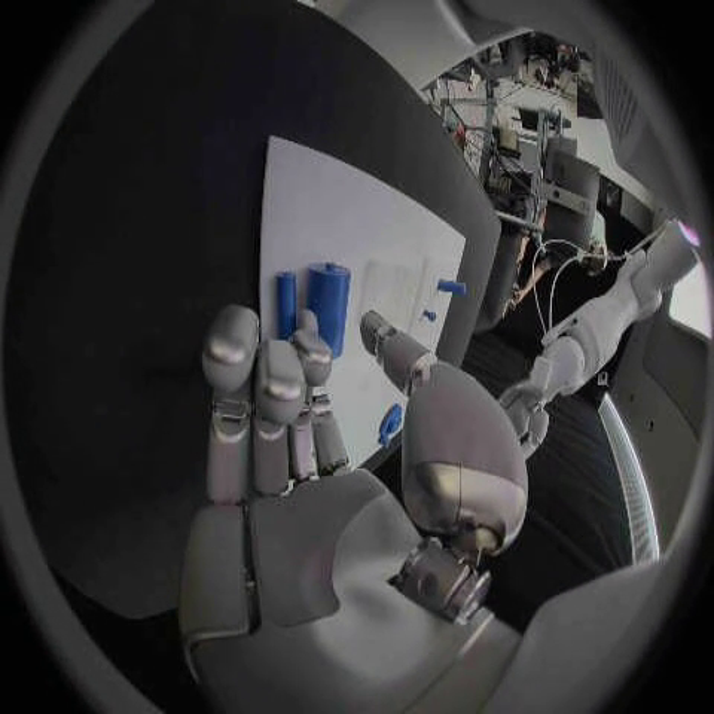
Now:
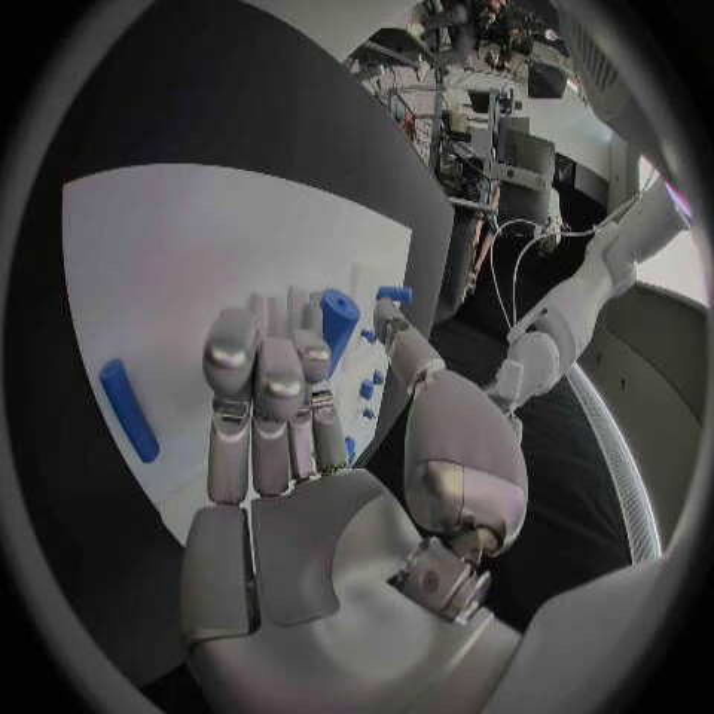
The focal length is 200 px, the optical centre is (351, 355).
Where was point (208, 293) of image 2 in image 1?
[345, 246]
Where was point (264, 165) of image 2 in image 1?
[382, 173]
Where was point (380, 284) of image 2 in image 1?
[439, 277]
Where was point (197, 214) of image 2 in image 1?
[348, 194]
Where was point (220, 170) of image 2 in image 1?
[363, 170]
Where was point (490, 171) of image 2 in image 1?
[537, 190]
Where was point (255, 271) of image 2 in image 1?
[372, 241]
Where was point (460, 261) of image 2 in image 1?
[504, 275]
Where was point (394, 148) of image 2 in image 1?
[458, 169]
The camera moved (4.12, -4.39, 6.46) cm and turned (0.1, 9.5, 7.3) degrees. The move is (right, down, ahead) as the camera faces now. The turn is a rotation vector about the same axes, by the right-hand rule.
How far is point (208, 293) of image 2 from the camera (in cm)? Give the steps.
Match in image 1: (345, 246)
Lens distortion: too large to triangulate
Depth by eye ≈ 9.7 cm
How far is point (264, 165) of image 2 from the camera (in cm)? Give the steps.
Match in image 1: (382, 173)
Lens distortion: too large to triangulate
Depth by eye ≈ 9.9 cm
